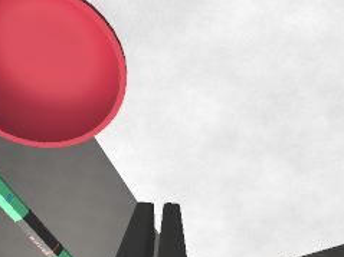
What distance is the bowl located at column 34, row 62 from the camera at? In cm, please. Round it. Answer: Approximately 24 cm
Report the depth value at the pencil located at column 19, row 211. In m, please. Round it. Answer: Approximately 0.29 m
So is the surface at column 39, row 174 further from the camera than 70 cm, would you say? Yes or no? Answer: No
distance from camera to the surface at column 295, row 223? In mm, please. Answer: Approximately 287 mm
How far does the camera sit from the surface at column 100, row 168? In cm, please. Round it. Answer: Approximately 28 cm
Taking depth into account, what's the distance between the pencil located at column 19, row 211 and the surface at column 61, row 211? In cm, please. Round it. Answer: Approximately 2 cm
